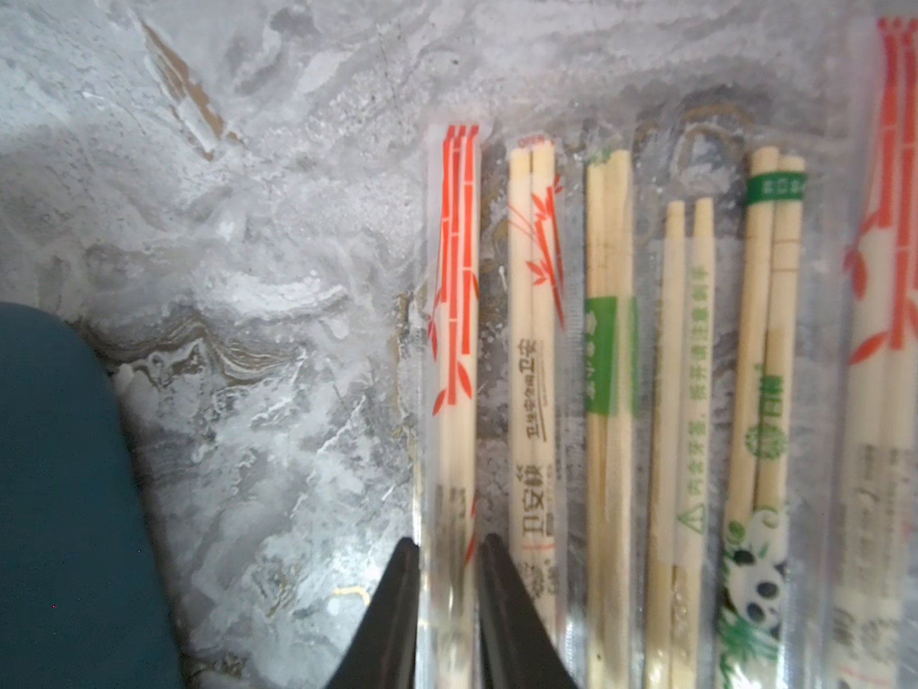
The vertical component of the storage box located at (14, 477)'s offset from the gripper axis, in the wrist image, is 0.015 meters up.
The axial distance from the jaws to the storage box located at (14, 477) is 0.009 meters.
To line up with the storage box located at (14, 477), the gripper must shift left.
